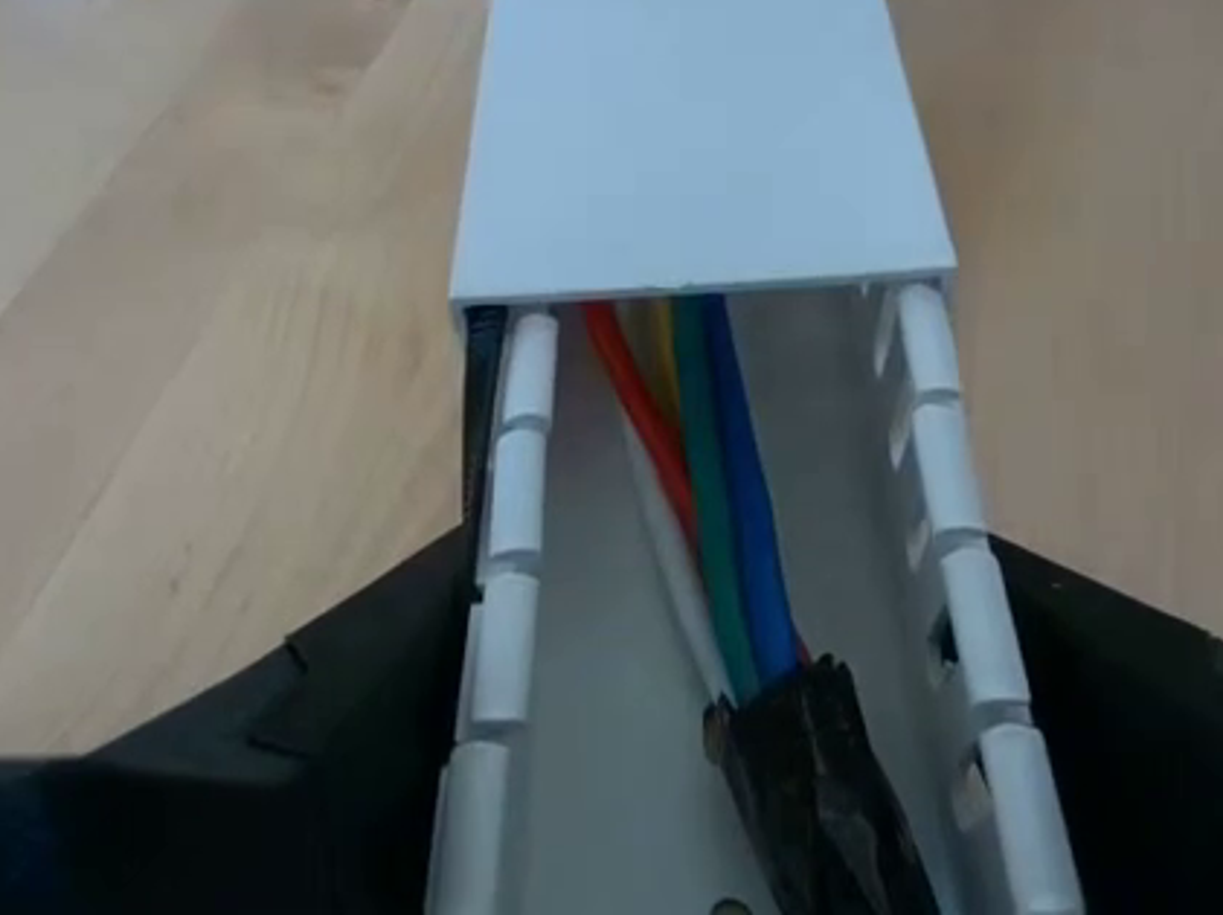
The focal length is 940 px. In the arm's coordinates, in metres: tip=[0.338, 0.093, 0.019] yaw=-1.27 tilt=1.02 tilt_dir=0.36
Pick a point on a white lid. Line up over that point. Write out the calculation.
White lid: pixel (692, 71)
Spot straight below the gripper: (726, 567)
Error right in the picture ≈ 0.000 m
Error up in the picture ≈ 0.046 m
Picture right, in the arm's axes = (cos(yaw), sin(yaw)) = (cos(-1.27), sin(-1.27)) = (0.296, -0.955)
Picture up, in the arm's axes = (-sin(yaw), cos(yaw)) = (0.955, 0.296)
Move = error right · picture right + error up · picture up = 0.000 · (0.296, -0.955) + 0.046 · (0.955, 0.296) = (0.044, 0.014) m
New position = tip + move = (0.338, 0.093) + (0.044, 0.014) = (0.382, 0.107) m
Length of the move = √(0.044² + 0.014²) = 0.046 m
Lined up already (within 0.02 m)? 0.046 ≥ 0.02, so no
